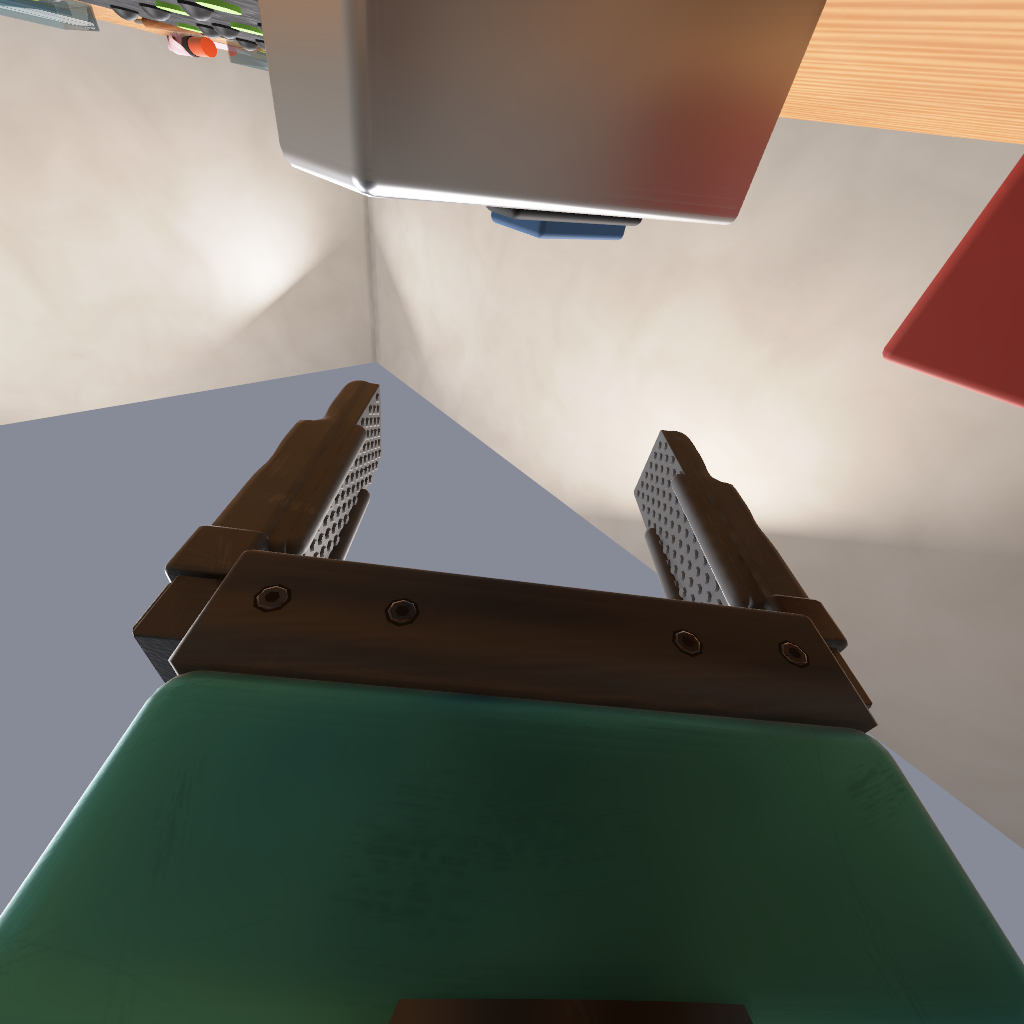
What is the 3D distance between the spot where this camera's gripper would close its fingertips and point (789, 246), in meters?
1.664

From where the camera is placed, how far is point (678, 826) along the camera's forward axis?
0.150ft

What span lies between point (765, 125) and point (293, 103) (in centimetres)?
12.4

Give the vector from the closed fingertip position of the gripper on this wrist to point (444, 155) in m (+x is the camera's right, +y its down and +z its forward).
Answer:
(-0.013, -0.031, -0.085)

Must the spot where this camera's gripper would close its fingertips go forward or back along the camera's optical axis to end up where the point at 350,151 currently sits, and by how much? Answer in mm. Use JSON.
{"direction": "back", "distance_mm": 92}

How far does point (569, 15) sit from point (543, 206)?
2.5cm

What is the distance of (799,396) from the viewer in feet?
4.768

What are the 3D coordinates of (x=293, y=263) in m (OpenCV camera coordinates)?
(-1.399, -1.592, 2.741)

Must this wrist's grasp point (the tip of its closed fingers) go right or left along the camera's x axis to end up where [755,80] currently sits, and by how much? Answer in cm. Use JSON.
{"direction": "right", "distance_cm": 5.8}

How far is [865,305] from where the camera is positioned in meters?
1.252

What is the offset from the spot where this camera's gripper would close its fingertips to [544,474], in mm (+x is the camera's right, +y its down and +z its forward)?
(190, -197, 2378)

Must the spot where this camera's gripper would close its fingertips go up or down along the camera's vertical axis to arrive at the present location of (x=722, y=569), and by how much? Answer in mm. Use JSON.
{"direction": "down", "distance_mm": 38}

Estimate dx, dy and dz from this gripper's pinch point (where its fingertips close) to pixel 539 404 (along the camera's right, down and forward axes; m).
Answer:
(0.149, -0.567, 2.202)

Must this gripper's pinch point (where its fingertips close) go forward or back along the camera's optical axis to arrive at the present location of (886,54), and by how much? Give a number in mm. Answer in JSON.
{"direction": "forward", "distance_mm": 197}

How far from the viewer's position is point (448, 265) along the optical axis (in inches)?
97.79

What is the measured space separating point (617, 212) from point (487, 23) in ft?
0.159

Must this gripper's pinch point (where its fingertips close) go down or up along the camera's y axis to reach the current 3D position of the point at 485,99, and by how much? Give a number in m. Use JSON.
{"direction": "up", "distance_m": 0.039}

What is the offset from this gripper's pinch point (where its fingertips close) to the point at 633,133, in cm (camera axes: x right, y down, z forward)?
(2.3, -5.4, -6.3)

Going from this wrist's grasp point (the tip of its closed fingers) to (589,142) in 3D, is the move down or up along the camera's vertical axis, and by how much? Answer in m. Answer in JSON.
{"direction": "up", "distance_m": 0.047}

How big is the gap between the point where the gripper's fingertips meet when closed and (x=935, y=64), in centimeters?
52.1
